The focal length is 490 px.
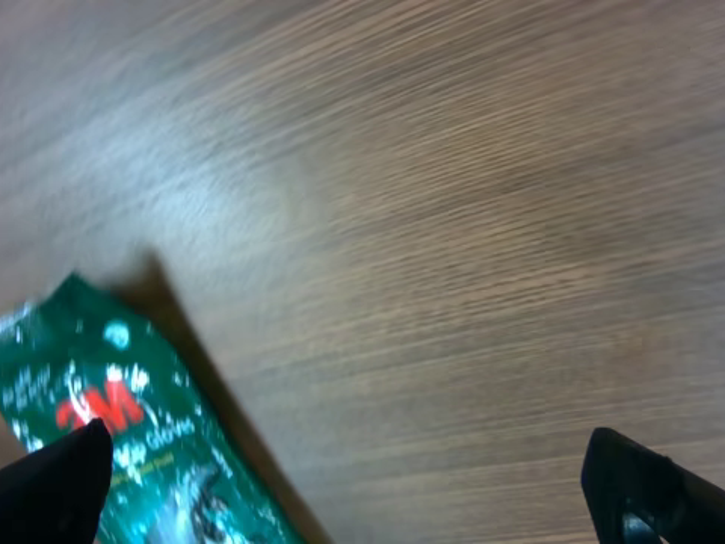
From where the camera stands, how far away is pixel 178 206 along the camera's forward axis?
25.0 centimetres

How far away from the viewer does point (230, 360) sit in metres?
0.269

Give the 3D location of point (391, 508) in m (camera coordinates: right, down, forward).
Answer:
(0.016, 0.132, 0.274)

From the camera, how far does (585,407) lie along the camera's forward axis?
235mm

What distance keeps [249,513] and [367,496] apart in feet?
0.220

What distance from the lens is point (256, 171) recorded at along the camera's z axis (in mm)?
236

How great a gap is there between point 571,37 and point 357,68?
3.43 inches

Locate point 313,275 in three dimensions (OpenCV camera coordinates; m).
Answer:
(-0.025, 0.002, 0.245)

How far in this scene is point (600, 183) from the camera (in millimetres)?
206

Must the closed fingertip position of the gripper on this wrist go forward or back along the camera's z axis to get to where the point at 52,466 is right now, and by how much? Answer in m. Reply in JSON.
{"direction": "back", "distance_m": 0.019}

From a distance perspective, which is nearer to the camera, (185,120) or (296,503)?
(185,120)

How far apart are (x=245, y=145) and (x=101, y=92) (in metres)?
0.081

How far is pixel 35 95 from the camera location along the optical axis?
24.9 centimetres

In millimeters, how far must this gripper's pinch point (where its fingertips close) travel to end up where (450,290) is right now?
147

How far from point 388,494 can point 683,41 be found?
251 mm

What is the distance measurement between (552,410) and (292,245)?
0.149 metres

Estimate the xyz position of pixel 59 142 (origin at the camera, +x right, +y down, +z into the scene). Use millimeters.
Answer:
(-161, -69, 254)

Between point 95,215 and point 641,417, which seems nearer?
point 641,417

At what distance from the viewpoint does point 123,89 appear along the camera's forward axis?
0.239 m

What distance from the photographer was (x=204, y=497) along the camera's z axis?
277mm

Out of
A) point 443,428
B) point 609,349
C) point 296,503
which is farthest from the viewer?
point 296,503

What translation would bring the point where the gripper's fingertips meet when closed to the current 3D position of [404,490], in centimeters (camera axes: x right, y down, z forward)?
(2.6, 8.5, 17.4)

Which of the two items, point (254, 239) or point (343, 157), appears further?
point (254, 239)

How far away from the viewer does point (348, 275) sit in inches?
9.48

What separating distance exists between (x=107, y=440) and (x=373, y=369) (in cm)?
17.0

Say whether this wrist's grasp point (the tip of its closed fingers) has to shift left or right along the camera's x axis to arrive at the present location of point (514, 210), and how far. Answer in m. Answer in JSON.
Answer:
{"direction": "right", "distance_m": 0.070}

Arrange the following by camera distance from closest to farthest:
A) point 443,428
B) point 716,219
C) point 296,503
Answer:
point 716,219 → point 443,428 → point 296,503
